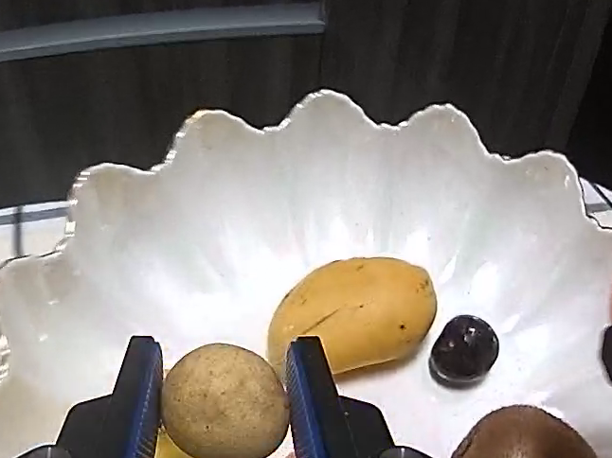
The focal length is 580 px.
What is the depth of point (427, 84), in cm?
74.2
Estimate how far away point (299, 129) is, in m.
0.29
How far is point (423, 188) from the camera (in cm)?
28.6
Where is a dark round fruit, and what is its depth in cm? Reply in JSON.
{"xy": [463, 350], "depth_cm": 22.9}
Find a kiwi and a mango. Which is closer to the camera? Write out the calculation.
Kiwi: pixel (530, 455), depth: about 16.4 cm
Mango: pixel (352, 312), depth: about 23.0 cm
Comparison: 16.4 < 23.0
Closer: kiwi
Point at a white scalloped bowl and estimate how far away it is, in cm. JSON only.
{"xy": [230, 168], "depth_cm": 28.2}
